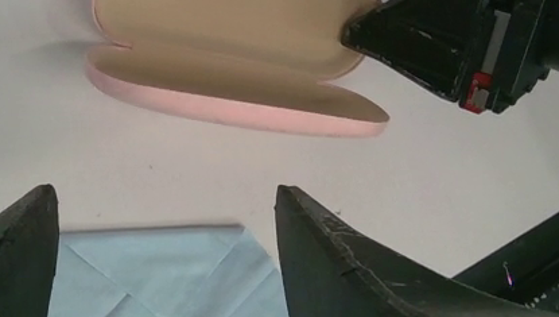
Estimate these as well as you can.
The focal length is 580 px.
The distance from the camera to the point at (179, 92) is 259 millimetres.
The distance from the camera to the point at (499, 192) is 423 millimetres.
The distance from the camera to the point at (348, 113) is 307 millimetres.
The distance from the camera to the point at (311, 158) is 352 millimetres.
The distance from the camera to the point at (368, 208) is 368 millimetres.
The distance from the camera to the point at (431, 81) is 311 millimetres.
